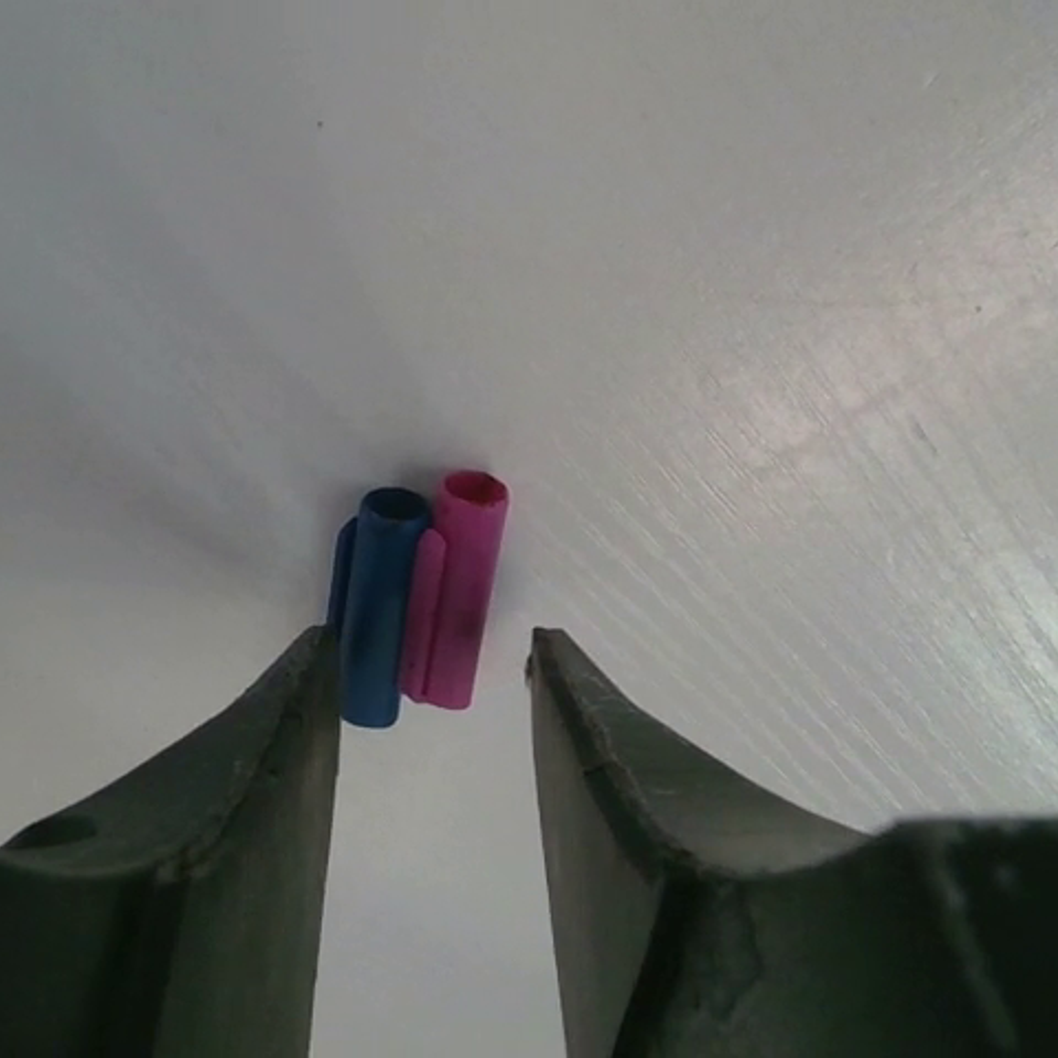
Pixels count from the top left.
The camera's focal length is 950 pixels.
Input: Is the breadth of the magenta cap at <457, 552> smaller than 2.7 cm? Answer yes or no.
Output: Yes
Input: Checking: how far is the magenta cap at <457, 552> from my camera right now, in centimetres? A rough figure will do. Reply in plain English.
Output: The magenta cap at <457, 552> has a depth from the camera of 14 cm.
